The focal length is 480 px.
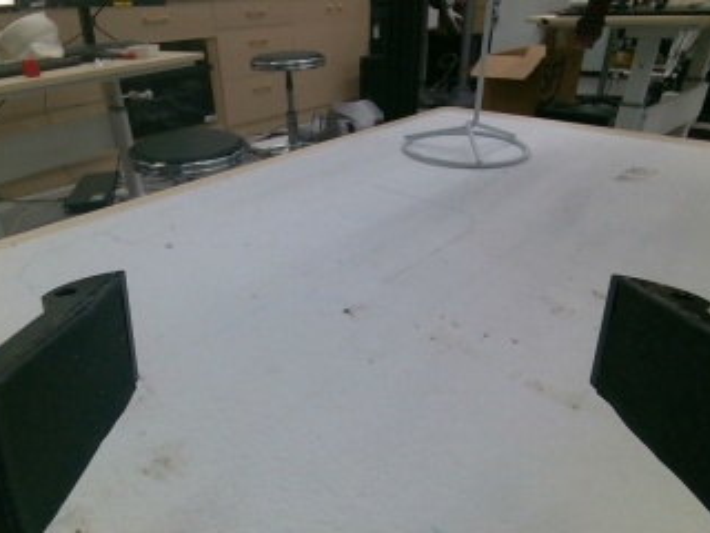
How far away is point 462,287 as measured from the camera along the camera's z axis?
0.298m

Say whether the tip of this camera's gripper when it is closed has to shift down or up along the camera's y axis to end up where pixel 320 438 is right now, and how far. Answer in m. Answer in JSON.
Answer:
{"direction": "down", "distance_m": 0.063}

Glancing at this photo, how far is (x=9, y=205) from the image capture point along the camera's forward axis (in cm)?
199.7

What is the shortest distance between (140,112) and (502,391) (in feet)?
8.823

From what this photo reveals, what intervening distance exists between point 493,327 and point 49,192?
94.13 inches

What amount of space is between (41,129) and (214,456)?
1.882m

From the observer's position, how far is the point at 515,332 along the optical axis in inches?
10.26

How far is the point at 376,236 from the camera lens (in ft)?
1.176

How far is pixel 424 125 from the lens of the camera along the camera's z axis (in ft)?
2.119

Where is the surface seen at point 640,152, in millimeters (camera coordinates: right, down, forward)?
(303, -122, 538)

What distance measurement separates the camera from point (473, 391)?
221 mm

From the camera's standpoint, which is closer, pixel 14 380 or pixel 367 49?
pixel 14 380

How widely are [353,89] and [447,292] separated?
3.304 m

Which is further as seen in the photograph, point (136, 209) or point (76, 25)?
point (76, 25)

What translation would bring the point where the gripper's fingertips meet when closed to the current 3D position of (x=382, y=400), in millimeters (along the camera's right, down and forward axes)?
(12, 52, 102)

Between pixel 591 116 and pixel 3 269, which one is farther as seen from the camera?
pixel 591 116

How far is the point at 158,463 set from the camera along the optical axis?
0.184 meters

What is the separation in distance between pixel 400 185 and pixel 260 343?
24.9 cm

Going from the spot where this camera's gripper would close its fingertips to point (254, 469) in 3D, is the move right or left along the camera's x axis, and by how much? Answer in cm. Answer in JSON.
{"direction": "left", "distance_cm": 3.9}

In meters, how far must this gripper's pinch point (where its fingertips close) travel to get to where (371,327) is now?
0.150

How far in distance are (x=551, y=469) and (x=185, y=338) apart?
181 mm

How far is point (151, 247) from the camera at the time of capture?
1.129ft

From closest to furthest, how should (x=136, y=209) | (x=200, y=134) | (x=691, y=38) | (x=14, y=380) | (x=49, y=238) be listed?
(x=14, y=380) < (x=49, y=238) < (x=136, y=209) < (x=200, y=134) < (x=691, y=38)

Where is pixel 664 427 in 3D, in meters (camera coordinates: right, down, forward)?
(0.049, 0.025, 0.080)

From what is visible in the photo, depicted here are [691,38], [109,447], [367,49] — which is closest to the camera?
[109,447]

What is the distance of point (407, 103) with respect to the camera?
7.598 feet

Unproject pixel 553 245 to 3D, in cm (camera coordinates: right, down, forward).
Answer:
(13.7, -1.5, 34.7)
